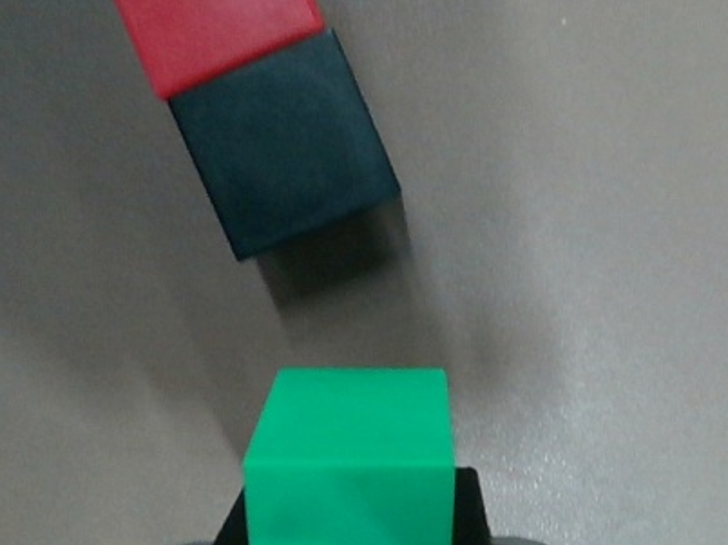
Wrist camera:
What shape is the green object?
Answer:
A cube
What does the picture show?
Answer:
A gripper holds a bright green block above a grey surface, with a dark block and a red block touching each other nearby.
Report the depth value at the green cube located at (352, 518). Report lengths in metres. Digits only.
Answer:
0.114
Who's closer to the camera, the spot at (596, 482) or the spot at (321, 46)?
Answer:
spot at (321, 46)
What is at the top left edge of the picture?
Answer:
A red block, partly cut off
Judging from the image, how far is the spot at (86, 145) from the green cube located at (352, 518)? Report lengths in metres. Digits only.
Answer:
0.110
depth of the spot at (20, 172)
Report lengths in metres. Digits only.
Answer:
0.171
